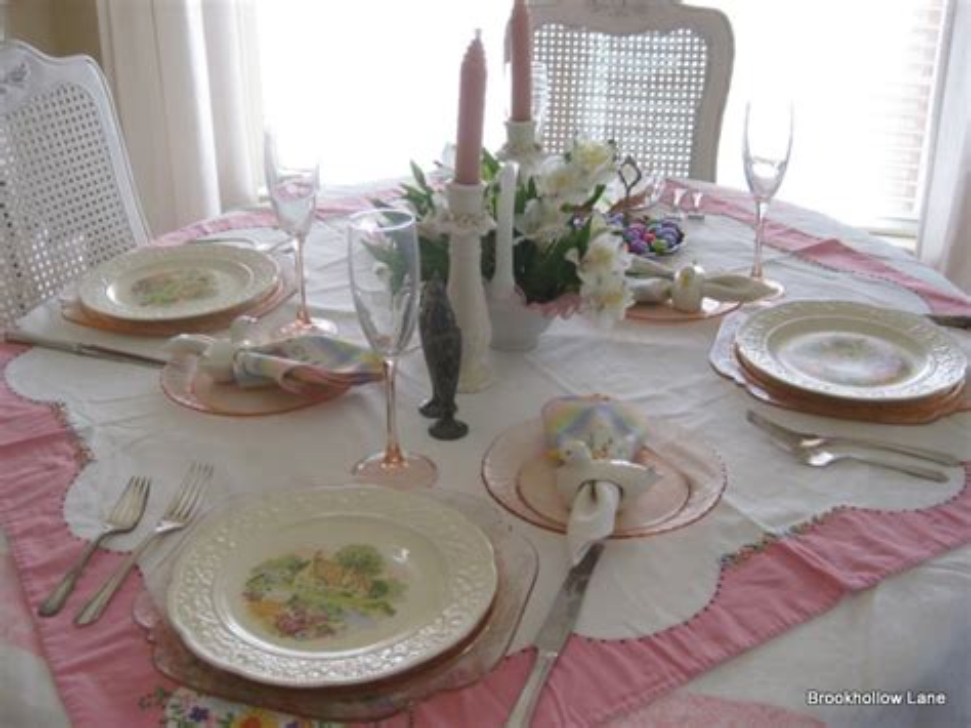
From end to end, how long is the pink glass charger plate @ [375, 692] in metres? -> 0.27
So which is further, the pink glass charger plate @ [375, 692] or the fork @ [847, 441]? -> fork
please estimate depth for the wine glass @ [388, 325]
Give it in metres. -> 1.41
How long is the fork @ [847, 441] from one end to the other in metres? -> 0.19
